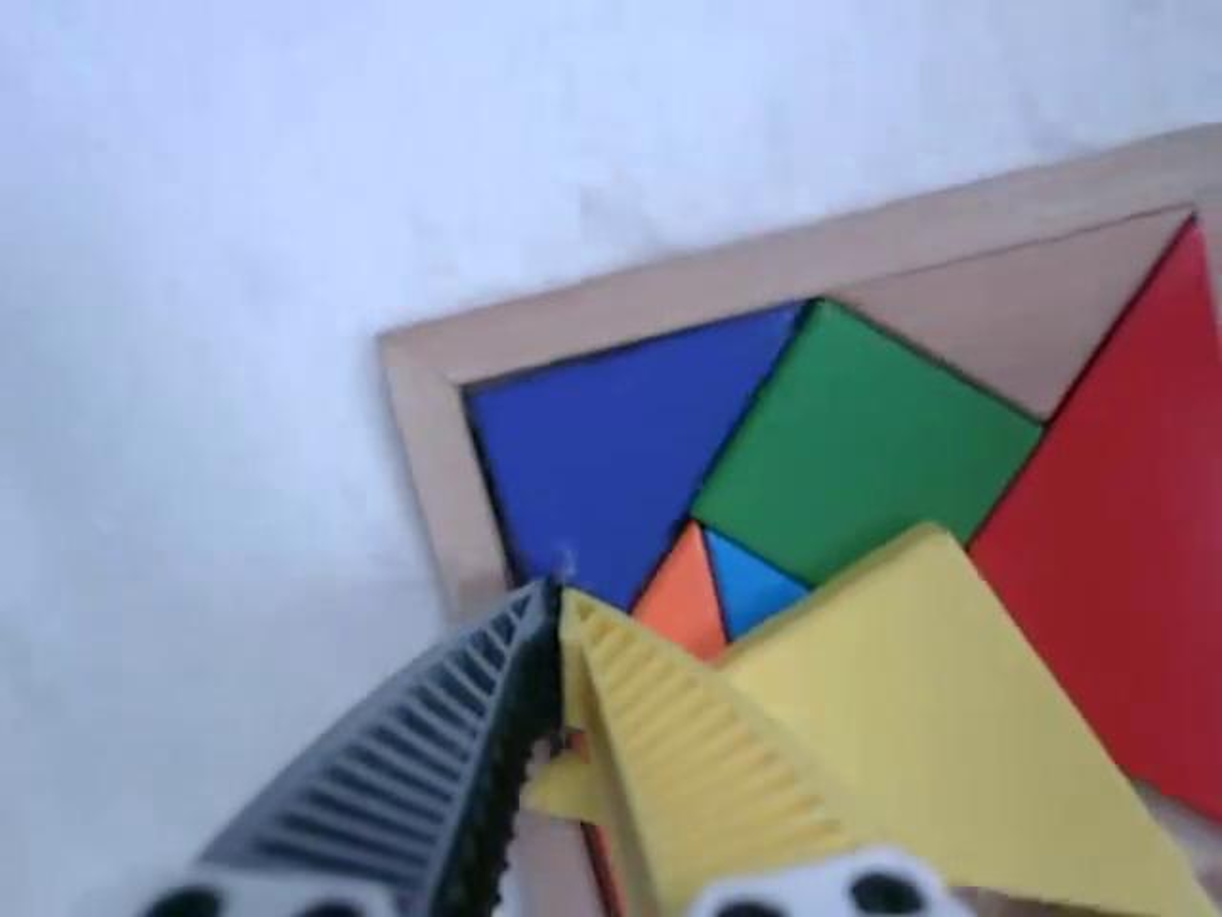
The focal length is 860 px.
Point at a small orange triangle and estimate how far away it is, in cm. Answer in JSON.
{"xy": [669, 595], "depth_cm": 12.2}
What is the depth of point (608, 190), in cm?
12.6
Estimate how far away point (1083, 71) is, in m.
0.120
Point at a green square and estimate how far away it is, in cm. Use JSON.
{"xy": [867, 438], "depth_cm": 11.7}
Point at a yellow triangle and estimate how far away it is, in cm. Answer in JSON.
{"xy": [974, 707], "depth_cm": 11.2}
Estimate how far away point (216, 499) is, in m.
0.135
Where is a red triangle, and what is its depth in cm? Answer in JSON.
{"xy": [1125, 497], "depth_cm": 11.7}
